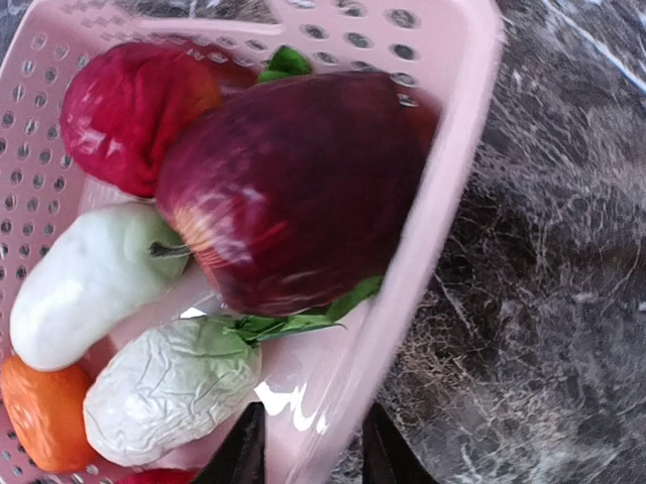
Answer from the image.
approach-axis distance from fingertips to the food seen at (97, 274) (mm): 43
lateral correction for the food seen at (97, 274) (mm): left: 89
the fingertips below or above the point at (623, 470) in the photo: above
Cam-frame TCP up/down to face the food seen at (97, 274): up
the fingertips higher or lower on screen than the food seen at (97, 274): lower
